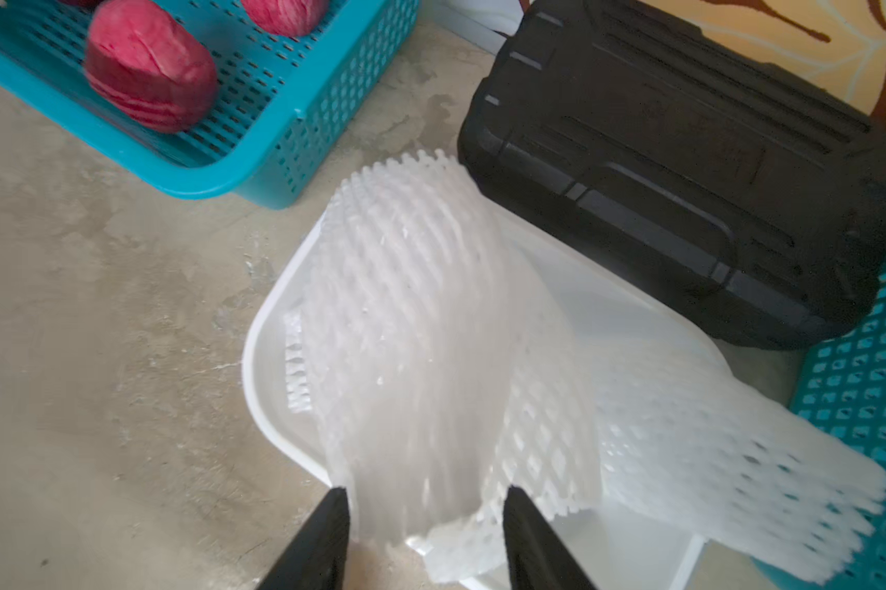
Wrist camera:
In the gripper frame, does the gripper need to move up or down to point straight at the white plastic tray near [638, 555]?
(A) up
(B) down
(B) down

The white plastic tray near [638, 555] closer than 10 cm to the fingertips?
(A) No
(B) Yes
(A) No

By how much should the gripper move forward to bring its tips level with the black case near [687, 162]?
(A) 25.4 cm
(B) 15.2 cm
(B) 15.2 cm

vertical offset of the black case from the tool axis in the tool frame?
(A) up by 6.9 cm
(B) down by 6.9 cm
(A) up by 6.9 cm

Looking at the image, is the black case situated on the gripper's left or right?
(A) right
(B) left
(A) right

